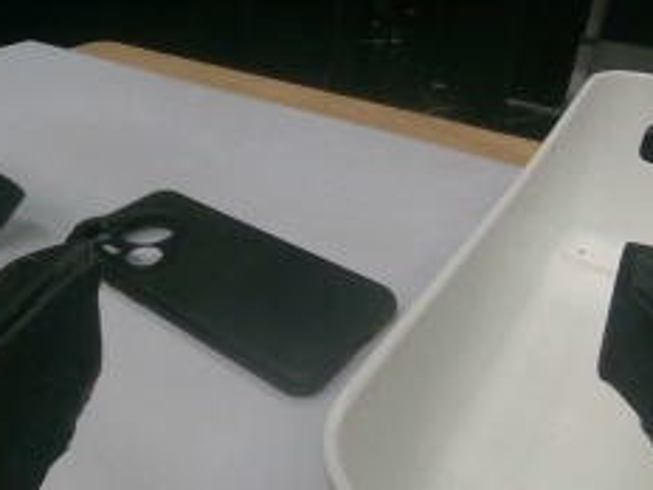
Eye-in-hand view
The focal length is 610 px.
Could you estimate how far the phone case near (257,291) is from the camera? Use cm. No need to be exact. 28cm.
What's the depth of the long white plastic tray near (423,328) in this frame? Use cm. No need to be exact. 15cm.
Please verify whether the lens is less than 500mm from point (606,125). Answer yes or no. Yes.
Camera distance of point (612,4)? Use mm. 1604mm.
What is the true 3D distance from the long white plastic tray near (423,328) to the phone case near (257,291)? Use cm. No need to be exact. 15cm.
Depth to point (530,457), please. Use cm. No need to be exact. 23cm.
